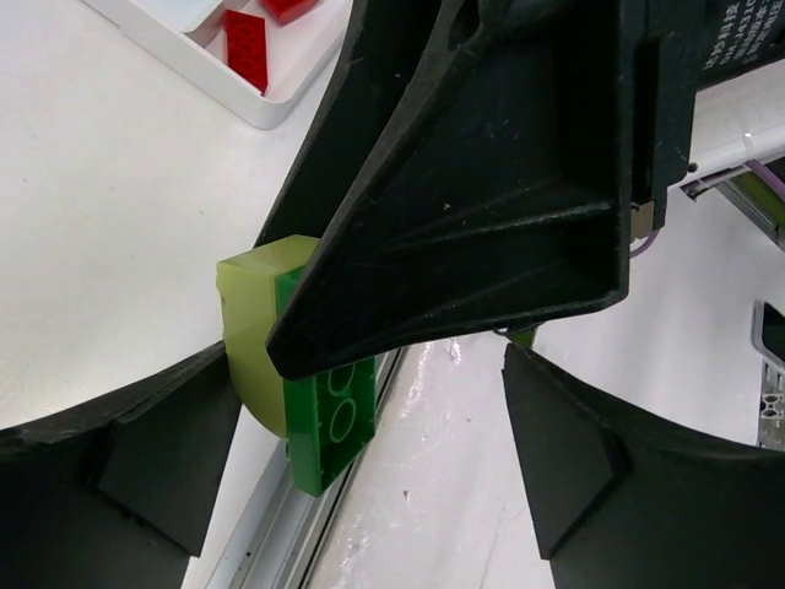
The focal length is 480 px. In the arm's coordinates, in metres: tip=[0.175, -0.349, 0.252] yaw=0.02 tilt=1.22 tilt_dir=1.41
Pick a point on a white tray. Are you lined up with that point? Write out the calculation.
White tray: at (180, 31)
Going straight down, the gripper lands at: (372, 352)
Offset right in the picture ≈ -0.080 m
Offset up in the picture ≈ 0.276 m
Picture right, in the arm's axes = (cos(yaw), sin(yaw)) = (cos(0.02), sin(0.02)) = (1.000, 0.020)
Picture up, in the arm's axes = (-sin(yaw), cos(yaw)) = (-0.020, 1.000)
Move = offset right · picture right + offset up · picture up = -0.080 · (1.000, 0.020) + 0.276 · (-0.020, 1.000) = (-0.086, 0.274) m
Goal = tip + move = (0.175, -0.349) + (-0.086, 0.274) = (0.089, -0.075) m
Distance to move = √((-0.086)² + 0.274²) = 0.287 m
Lined up (within 0.02 m)? 0.287 ≥ 0.02, so no
